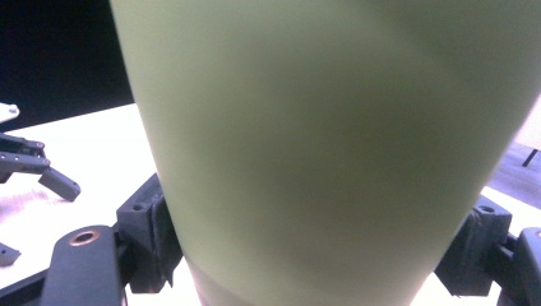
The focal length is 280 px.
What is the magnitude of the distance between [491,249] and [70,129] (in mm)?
524

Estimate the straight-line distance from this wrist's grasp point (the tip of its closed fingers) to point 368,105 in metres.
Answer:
0.077

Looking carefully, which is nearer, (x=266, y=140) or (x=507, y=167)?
(x=266, y=140)

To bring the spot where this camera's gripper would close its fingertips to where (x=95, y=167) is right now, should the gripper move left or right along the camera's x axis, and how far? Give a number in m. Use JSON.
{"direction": "left", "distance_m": 0.239}

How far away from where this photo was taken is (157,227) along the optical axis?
0.069 meters

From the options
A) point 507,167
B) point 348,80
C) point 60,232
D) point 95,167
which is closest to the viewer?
point 348,80

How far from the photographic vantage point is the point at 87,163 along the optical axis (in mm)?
368

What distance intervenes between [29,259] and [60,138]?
22.4 centimetres

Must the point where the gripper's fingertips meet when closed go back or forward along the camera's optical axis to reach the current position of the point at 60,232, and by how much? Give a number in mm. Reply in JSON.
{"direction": "forward", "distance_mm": 162}

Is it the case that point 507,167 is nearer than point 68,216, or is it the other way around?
point 68,216

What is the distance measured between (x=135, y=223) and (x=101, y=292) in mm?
19

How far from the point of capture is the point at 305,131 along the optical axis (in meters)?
0.040

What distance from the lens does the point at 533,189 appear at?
1.520 meters

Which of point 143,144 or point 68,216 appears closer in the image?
point 68,216

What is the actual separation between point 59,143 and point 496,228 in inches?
19.40

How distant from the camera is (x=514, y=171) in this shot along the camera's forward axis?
5.427ft

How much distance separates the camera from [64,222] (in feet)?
0.937

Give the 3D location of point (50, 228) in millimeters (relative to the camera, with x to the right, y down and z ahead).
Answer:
(-221, 77, 277)

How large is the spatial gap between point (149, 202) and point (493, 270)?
3.41 inches

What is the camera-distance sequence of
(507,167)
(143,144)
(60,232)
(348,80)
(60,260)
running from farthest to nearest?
1. (507,167)
2. (143,144)
3. (60,232)
4. (60,260)
5. (348,80)

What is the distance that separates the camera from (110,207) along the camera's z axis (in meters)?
0.308

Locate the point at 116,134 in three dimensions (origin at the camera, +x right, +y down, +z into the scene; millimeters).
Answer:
(-240, -29, 432)

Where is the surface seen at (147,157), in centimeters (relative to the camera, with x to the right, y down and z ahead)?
(-17.3, 0.7, 39.2)

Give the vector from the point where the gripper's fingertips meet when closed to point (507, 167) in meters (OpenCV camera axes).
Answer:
(1.443, 0.085, 1.572)

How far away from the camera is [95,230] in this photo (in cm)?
6.5

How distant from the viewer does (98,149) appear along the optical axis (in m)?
0.397
